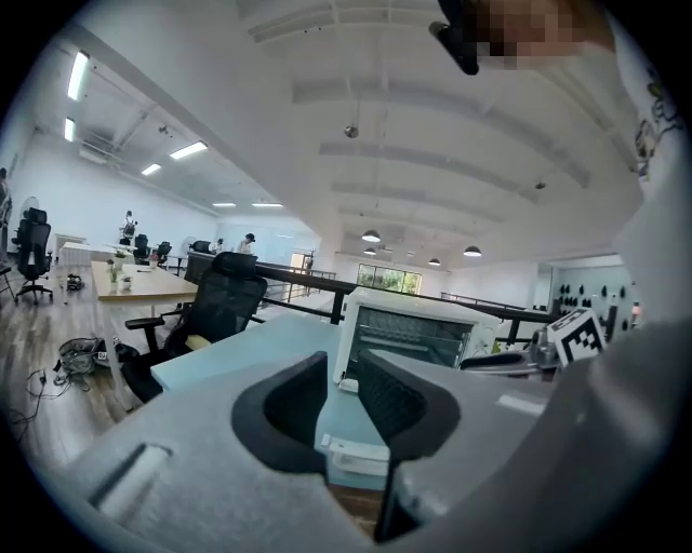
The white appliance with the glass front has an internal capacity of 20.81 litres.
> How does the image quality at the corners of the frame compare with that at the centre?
The corners are blacked out by heavy fisheye vignetting, whereas the centre remains visible.
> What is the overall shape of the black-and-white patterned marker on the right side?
Roughly square
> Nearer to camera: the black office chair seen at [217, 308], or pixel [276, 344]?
pixel [276, 344]
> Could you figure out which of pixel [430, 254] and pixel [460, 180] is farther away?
pixel [430, 254]
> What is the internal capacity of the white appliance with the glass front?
The internal capacity of the appliance is 20.81 litres.
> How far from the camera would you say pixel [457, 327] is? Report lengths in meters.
0.41m
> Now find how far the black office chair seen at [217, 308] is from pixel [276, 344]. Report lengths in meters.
0.60m
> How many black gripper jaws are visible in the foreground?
Two jaws
